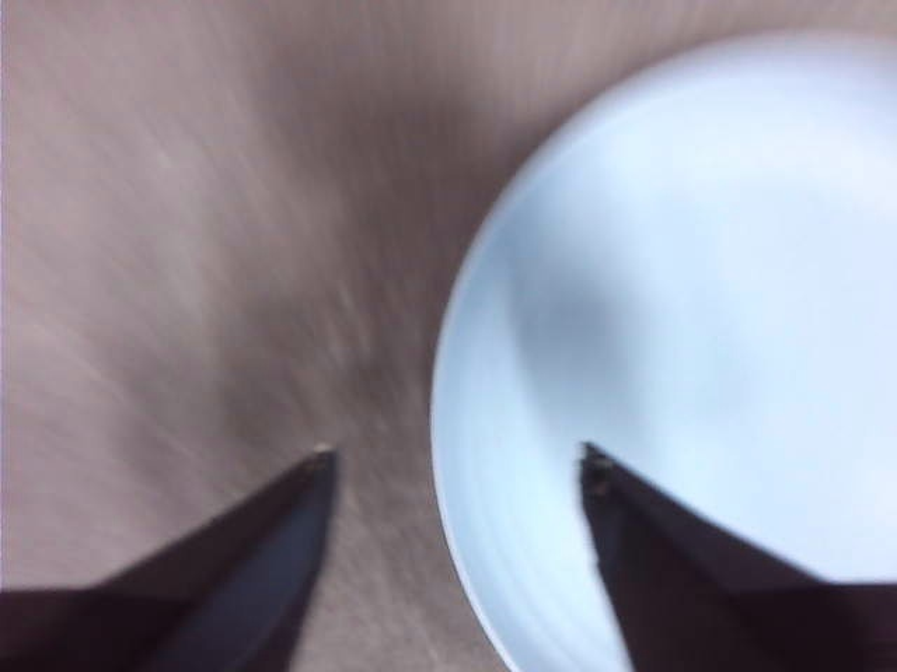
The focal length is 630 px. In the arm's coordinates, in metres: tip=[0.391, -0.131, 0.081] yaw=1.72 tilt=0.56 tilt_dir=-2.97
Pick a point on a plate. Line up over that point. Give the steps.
Plate: at (701, 352)
Where the gripper would land: (463, 466)
Error right in the picture ≈ 0.075 m
Error up in the picture ≈ 0.035 m
Picture right, in the arm's axes = (cos(yaw), sin(yaw)) = (cos(1.72), sin(1.72)) = (-0.149, 0.989)
Picture up, in the arm's axes = (-sin(yaw), cos(yaw)) = (-0.989, -0.149)
Move = error right × picture right + error up × picture up = 0.075 × (-0.149, 0.989) + 0.035 × (-0.989, -0.149) = (-0.046, 0.069) m
Goal = tip + move = (0.391, -0.131) + (-0.046, 0.069) = (0.345, -0.062) m
Distance to move = √((-0.046)² + 0.069²) = 0.083 m
Lined up before the move (within 0.02 m)? 0.083 ≥ 0.02, so no
